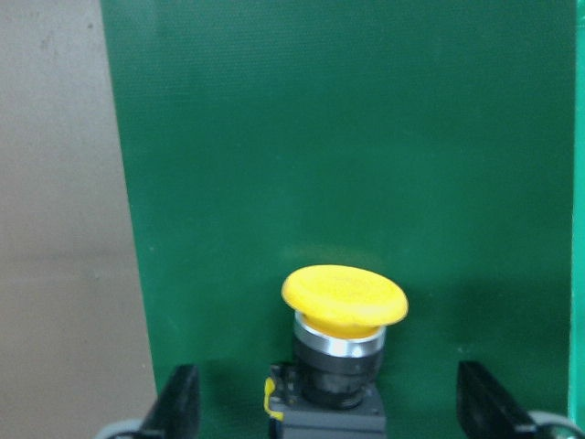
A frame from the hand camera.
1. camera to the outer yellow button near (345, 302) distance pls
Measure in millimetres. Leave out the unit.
126
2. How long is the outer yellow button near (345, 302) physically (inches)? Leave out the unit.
1.5
